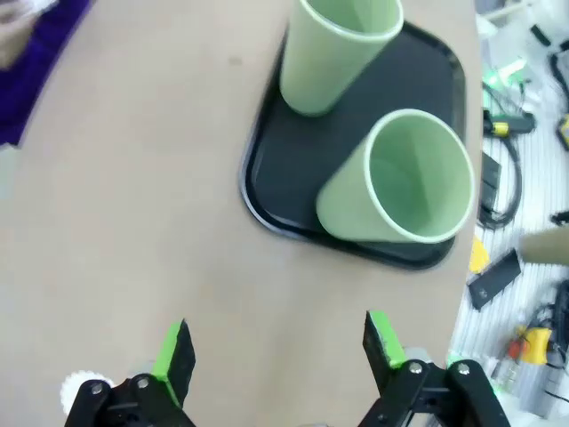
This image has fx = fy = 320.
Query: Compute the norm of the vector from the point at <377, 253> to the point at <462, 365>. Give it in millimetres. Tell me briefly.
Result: roughly 253 millimeters
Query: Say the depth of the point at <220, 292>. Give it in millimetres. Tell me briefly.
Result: 316 millimeters or so.
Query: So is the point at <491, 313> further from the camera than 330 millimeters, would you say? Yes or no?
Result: yes
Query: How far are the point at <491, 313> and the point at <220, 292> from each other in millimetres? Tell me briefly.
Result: Estimated: 534 millimeters.
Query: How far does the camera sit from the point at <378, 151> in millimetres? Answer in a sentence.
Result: The camera is 260 millimeters from the point at <378, 151>.
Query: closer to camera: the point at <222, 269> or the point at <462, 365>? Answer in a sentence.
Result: I'd say the point at <462, 365>.
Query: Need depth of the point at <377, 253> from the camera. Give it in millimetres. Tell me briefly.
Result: Roughly 339 millimeters from the viewpoint.
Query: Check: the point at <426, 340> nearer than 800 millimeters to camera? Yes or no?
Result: yes
